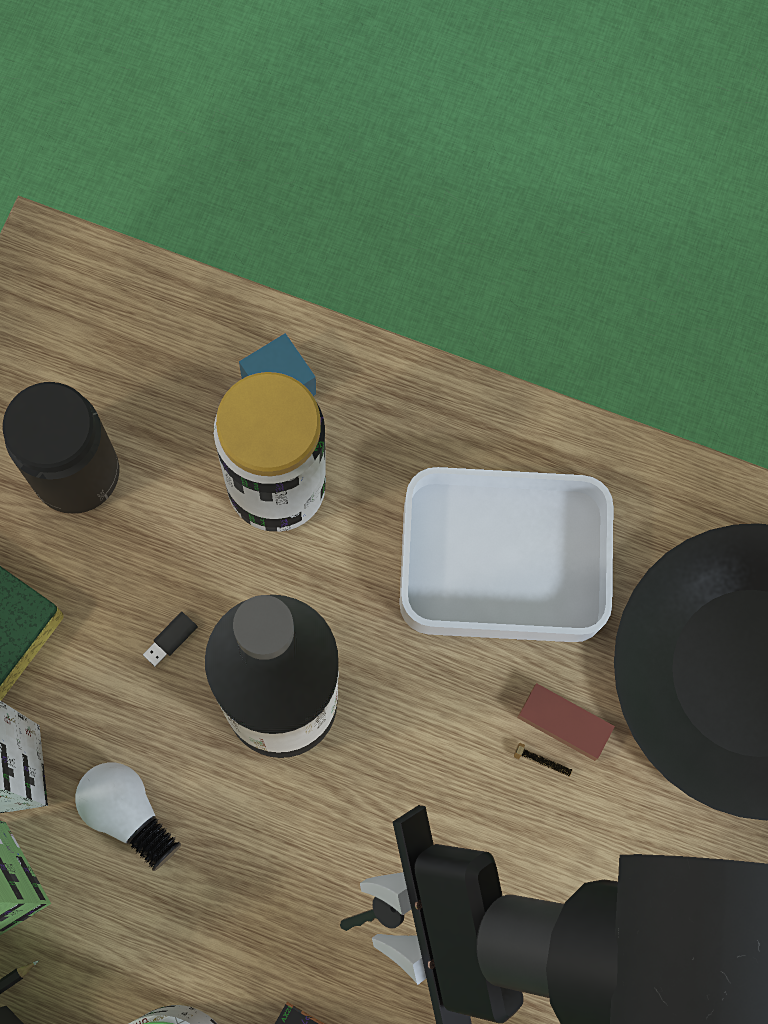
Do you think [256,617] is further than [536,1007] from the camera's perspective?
No

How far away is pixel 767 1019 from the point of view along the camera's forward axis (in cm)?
66.7

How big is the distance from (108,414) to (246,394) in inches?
7.50

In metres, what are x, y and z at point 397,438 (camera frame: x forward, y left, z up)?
(1.126, -0.010, 0.052)

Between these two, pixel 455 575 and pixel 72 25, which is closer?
pixel 455 575

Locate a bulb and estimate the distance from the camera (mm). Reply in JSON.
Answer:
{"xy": [124, 811], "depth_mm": 1016}

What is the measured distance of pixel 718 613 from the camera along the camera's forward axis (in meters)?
1.10

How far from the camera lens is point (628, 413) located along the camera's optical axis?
1.78 metres

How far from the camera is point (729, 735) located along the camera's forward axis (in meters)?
1.08

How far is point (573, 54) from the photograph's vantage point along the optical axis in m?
1.89

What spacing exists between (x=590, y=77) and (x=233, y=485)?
1058 millimetres

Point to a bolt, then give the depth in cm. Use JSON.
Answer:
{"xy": [541, 760], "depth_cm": 106.6}

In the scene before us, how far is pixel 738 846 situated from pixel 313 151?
3.504 feet

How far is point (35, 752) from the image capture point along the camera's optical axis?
40.78 inches

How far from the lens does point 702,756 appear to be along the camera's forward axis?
1.07 metres

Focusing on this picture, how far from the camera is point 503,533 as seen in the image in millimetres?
1108

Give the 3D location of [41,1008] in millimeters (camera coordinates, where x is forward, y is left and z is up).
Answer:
(1023, 222, -322)

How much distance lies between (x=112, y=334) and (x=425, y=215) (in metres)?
0.77

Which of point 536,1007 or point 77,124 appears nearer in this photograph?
point 536,1007
